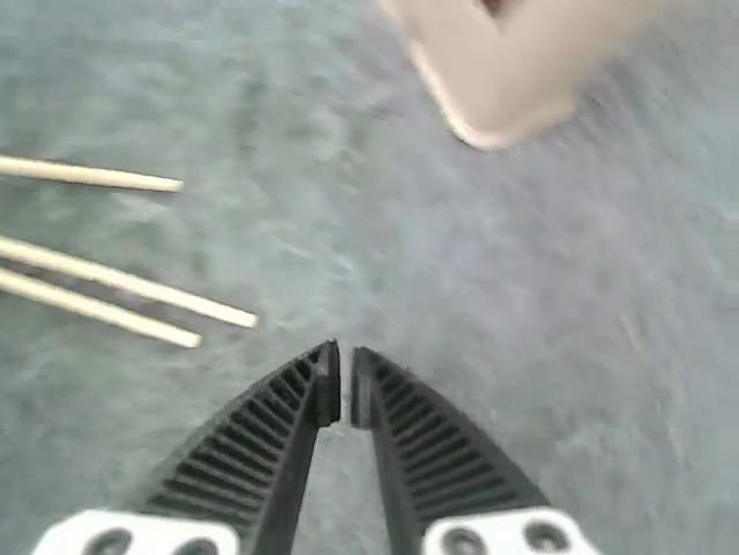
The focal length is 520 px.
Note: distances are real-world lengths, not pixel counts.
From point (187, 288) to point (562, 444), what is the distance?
17.3 cm

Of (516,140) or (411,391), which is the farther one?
(516,140)

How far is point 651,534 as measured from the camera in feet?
0.76

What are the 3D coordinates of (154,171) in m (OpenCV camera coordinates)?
(-0.085, -0.040, 0.213)

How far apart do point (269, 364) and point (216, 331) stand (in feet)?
0.08

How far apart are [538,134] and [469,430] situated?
196 mm

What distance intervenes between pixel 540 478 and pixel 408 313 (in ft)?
0.30

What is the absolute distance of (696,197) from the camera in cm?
27.1

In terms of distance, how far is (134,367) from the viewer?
0.20 m

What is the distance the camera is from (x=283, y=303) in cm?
21.5

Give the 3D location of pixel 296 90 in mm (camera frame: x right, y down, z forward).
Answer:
(-30, -80, 234)

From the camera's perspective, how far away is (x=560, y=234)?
249mm

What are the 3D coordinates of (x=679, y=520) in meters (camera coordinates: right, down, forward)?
(0.142, 0.112, 0.236)

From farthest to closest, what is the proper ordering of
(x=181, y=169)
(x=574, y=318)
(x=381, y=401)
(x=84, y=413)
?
(x=574, y=318), (x=181, y=169), (x=84, y=413), (x=381, y=401)

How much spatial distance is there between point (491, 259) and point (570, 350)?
5.6 cm

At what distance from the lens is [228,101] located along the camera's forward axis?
8.89 inches

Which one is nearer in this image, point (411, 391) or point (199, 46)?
point (411, 391)

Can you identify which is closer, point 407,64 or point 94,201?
point 94,201

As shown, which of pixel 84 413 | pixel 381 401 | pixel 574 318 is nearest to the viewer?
pixel 381 401

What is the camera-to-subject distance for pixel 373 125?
23.8 cm

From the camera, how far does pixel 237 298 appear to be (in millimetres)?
211

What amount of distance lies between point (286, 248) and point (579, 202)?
0.467 feet

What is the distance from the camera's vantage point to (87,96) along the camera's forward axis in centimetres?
21.4
